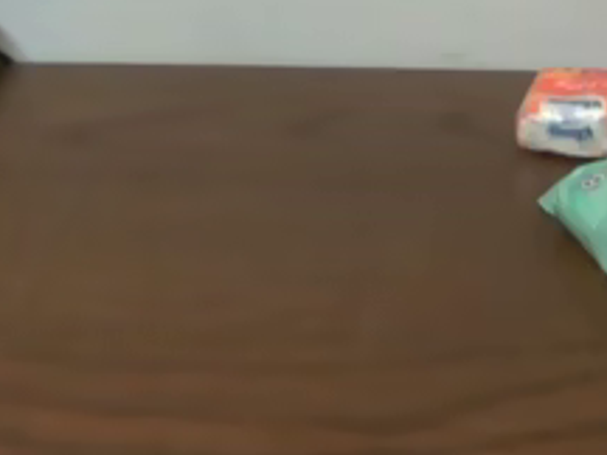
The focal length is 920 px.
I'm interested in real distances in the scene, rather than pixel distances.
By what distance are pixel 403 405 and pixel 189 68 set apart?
33.3 centimetres

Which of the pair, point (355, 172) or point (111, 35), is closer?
point (355, 172)

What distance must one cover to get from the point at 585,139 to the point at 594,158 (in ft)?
0.051

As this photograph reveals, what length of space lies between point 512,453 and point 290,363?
9.2 centimetres

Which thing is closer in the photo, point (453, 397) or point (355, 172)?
point (453, 397)

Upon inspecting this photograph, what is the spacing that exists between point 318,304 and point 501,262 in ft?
0.299

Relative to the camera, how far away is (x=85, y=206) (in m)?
0.459

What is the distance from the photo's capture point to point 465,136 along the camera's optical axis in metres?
0.531

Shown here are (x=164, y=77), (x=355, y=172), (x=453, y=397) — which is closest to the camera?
(x=453, y=397)

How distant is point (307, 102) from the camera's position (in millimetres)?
566

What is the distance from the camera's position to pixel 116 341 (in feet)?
1.222

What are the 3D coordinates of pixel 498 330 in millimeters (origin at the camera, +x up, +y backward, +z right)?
(-43, -381, 81)

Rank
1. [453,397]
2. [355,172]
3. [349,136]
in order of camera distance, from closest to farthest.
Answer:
[453,397] < [355,172] < [349,136]

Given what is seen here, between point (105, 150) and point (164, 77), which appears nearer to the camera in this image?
point (105, 150)

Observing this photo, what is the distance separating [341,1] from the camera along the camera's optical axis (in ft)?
1.935

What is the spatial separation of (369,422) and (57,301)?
0.148 metres

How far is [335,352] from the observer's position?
1.212ft

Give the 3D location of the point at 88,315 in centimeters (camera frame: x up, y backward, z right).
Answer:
(-3.7, -38.6, -9.1)

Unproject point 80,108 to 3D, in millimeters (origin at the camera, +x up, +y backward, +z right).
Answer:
(73, -553, -136)

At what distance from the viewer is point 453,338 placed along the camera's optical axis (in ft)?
1.238

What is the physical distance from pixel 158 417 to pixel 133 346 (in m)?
0.042

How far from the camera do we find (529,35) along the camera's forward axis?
601 millimetres

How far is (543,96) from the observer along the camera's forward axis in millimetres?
518
